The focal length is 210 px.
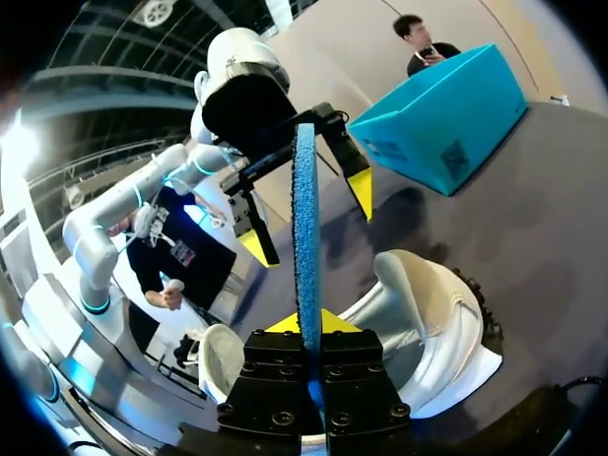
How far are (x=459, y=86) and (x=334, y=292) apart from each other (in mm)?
367

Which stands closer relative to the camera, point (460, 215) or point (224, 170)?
point (460, 215)

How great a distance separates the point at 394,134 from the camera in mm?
265

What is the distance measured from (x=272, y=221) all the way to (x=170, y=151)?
1.519 m

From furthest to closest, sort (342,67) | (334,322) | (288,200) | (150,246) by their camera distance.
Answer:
(288,200) → (342,67) → (150,246) → (334,322)

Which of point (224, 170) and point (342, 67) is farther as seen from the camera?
point (224, 170)

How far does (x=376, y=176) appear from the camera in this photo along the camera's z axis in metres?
0.504

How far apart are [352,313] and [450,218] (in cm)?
19.1

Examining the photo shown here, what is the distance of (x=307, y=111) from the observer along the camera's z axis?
0.533 feet

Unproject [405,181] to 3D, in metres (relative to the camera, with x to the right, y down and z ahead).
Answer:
(0.201, -0.094, 0.373)

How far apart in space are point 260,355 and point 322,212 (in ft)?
1.916

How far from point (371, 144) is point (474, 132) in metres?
0.258

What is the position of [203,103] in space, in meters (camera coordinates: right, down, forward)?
(-0.077, -0.094, 0.123)

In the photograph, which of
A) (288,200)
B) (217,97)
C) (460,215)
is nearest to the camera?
(217,97)

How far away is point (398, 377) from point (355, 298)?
5.30 inches

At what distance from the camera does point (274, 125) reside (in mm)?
172

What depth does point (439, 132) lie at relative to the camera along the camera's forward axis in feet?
0.678

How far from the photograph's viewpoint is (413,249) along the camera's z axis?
241 millimetres

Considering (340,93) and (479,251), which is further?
(340,93)

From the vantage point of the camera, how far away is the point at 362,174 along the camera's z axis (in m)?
0.147

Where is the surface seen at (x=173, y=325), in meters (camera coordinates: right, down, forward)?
(-1.909, 1.385, 2.335)

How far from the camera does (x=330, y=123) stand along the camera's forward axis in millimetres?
158

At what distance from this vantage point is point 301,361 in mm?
69
